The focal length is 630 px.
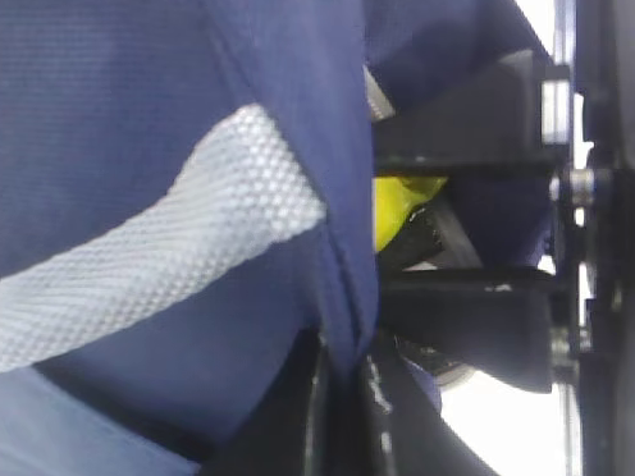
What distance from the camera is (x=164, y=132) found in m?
0.11

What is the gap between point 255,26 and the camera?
96 millimetres

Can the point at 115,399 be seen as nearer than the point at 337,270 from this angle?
No

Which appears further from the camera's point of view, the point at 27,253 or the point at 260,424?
the point at 27,253

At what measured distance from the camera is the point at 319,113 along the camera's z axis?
0.10 m

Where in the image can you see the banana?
(401, 197)

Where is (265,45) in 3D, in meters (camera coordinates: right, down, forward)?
(-0.008, -0.030, 0.097)

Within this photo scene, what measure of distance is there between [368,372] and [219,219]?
34 millimetres

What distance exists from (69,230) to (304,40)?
0.205 ft

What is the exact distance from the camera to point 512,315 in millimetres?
133

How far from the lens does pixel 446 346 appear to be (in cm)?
14.0

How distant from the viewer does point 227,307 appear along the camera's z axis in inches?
4.77

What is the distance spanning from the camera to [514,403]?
1.091 ft

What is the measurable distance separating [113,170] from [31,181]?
0.060ft

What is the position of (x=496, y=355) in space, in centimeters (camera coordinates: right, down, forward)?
(3.9, 2.5, 13.7)

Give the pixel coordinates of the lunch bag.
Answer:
(114, 77)

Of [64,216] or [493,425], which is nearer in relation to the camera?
[64,216]

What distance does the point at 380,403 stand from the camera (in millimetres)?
90

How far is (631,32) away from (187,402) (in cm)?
11.5
